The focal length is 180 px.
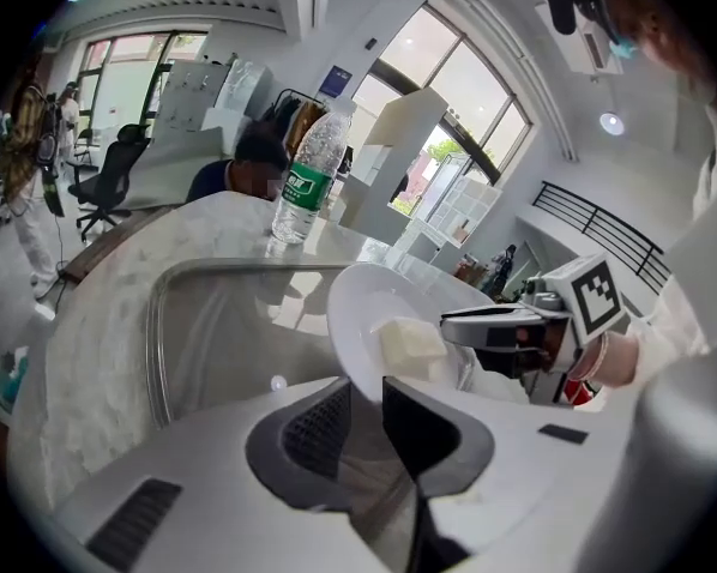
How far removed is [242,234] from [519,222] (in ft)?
19.205

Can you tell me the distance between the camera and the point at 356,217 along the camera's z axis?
66.12 inches

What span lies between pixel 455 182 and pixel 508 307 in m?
3.793

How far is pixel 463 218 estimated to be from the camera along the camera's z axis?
8.791 feet

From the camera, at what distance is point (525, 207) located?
332.1cm

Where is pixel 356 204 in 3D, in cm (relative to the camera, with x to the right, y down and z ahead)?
(-2.1, -83.0, 172.1)

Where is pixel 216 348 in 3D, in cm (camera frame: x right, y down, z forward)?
(-11.0, 4.8, 11.6)

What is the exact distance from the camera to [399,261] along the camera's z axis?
491 mm

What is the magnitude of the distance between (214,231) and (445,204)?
3739mm

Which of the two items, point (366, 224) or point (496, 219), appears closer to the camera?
point (366, 224)

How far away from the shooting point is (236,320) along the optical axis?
0.142 metres

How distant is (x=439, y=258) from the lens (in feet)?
8.759

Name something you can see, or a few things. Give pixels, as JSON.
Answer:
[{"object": "food", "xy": [410, 342]}]

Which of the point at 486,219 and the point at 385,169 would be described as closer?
the point at 385,169

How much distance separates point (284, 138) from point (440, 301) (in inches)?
97.23

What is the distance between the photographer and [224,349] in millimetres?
119

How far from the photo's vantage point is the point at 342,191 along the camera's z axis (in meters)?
2.239

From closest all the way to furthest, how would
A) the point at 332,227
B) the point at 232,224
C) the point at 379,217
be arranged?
the point at 232,224
the point at 332,227
the point at 379,217
